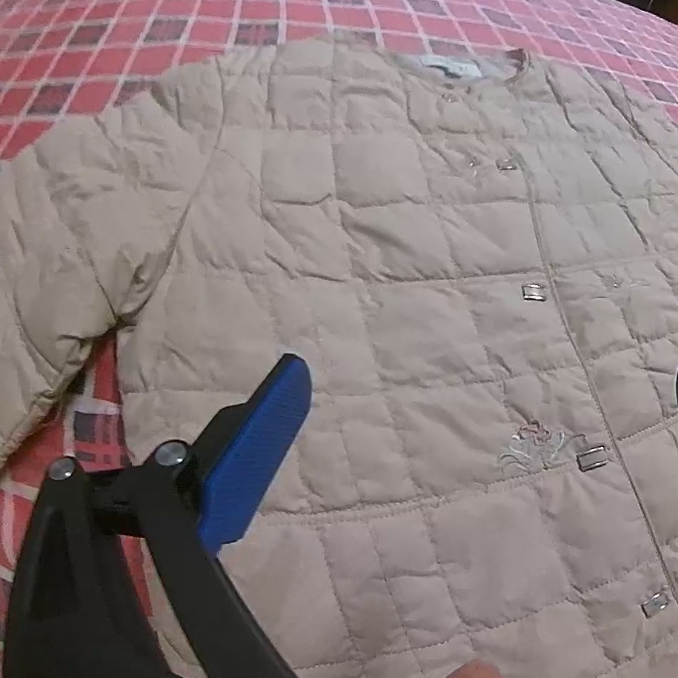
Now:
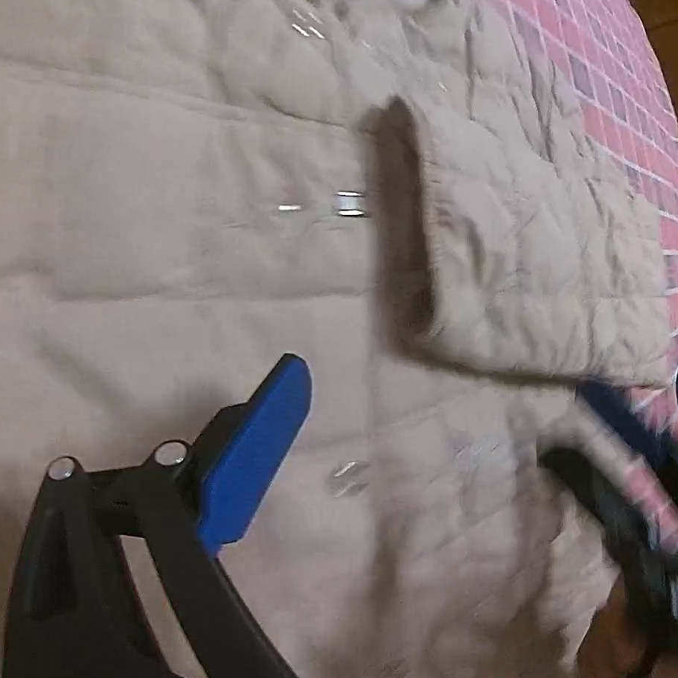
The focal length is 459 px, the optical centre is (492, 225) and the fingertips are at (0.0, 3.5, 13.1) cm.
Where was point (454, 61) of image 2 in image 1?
[546, 98]
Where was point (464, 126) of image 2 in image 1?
[567, 129]
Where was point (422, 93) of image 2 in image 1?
[532, 117]
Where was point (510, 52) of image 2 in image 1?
[584, 84]
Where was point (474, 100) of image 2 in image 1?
[570, 115]
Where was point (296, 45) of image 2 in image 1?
[447, 106]
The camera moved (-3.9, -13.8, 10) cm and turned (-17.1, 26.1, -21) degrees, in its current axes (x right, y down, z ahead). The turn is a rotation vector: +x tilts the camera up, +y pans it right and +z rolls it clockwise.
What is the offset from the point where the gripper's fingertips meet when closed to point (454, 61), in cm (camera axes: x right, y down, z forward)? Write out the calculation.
Match in image 1: (546, 98)
Lens distortion: small
With the camera's turn undone = (546, 98) rotated by (17.1, -26.1, 21) degrees = (406, -81)
Shift in y = -81 - 61 = -142 px
Pixels from centre = -81 - 225 = -306 px
Depth = (focal length * move down - pixels from centre * move ahead) / shift = (459 * (-13.8) - (-306) * 10) / (-142) = (-6334.2 - (-3060)) / (-142) = -3274.2 / (-142) = 23.1 cm
Right of the camera ~ -2.0 cm
Down from the camera ~ -8.6 cm
Offset = (right, down, depth) - fingertips = (-2.0, -8.6, 23.1) - (0.0, 3.5, 13.1) = (-2.0, -12.1, 10.0) cm
If I closed now, would that point be between the fingertips? no
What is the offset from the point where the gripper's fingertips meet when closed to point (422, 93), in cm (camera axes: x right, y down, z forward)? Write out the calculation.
Match in image 1: (532, 117)
Lens distortion: small
With the camera's turn undone = (532, 117) rotated by (17.1, -26.1, 21) degrees = (383, -68)
Shift in y = -68 - 93 = -161 px
Pixels from centre = -68 - 225 = -293 px
Depth = (focal length * move down - pixels from centre * move ahead) / shift = (459 * (-13.8) - (-293) * 10) / (-161) = (-6334.2 - (-2930)) / (-161) = -3404.2 / (-161) = 21.1 cm
Right of the camera ~ -3.3 cm
Down from the camera ~ -6.3 cm
Offset = (right, down, depth) - fingertips = (-3.3, -6.3, 21.1) - (0.0, 3.5, 13.1) = (-3.3, -9.8, 8.0) cm
If I closed now, would that point be between the fingertips? no
